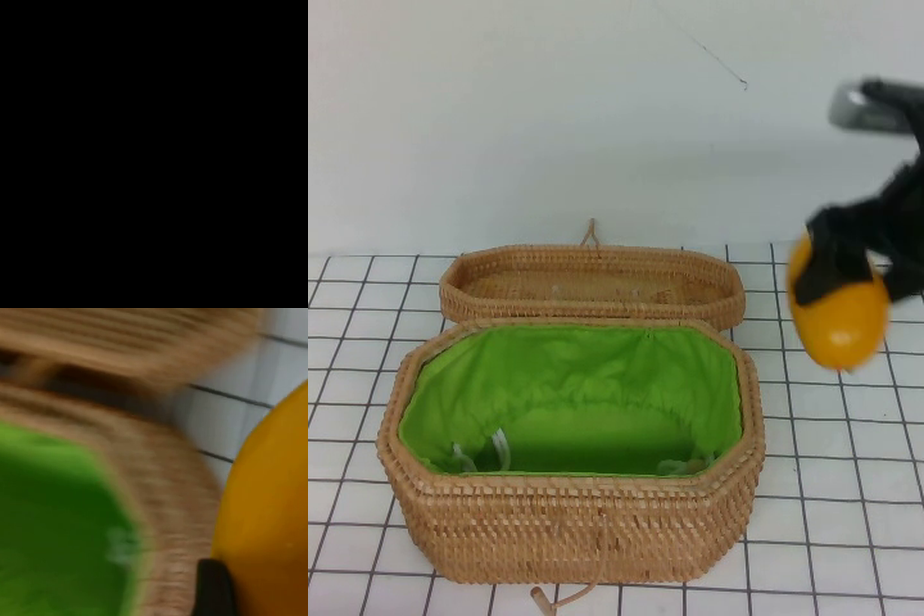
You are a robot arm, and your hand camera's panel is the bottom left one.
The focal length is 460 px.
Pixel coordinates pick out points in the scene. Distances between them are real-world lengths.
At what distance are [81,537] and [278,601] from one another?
26.7cm

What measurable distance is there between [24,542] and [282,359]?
0.235 meters

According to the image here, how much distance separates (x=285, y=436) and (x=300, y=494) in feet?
0.048

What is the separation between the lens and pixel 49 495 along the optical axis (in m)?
0.357

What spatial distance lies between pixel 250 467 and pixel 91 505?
249 mm

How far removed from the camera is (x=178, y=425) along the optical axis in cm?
31.8

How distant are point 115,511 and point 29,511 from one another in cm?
7.4

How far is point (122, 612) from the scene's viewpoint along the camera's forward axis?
1.085 ft

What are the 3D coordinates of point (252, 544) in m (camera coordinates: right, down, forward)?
(0.022, 0.018, 0.100)

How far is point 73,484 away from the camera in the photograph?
35.0 centimetres

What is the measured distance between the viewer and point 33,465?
35.8 cm

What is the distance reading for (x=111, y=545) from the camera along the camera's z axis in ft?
1.108

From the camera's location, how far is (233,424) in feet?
0.996

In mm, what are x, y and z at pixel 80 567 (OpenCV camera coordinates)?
(-56, 80, 346)

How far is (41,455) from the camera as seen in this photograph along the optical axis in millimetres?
355

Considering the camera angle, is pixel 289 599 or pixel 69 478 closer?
pixel 289 599

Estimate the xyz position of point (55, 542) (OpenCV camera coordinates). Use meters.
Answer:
(-0.076, 0.062, 0.354)

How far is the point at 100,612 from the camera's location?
33.7cm

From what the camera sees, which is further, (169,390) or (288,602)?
(169,390)

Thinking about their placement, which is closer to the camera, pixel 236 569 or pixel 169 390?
pixel 236 569

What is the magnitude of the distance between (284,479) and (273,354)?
0.214 meters
